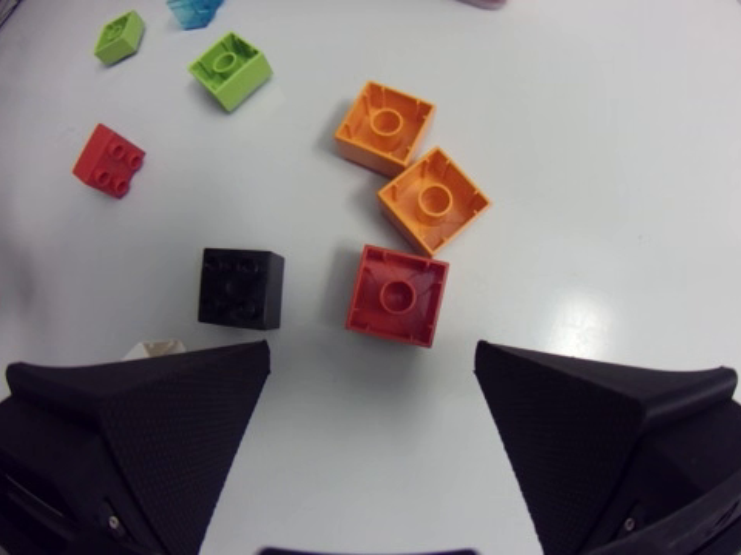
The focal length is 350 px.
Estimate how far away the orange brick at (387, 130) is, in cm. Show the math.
Physical span ≈ 3.2 cm
Opposite edges: (349, 111), (417, 145)
Span in the image = √((417 - 349)² + (145 - 111)²) = 76 px
Depth = focal length × physical span / span in the image = 350 × 3.2 / 76 = 14.7 cm
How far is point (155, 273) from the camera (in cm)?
15.4
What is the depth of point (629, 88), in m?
0.156
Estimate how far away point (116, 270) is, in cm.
15.6
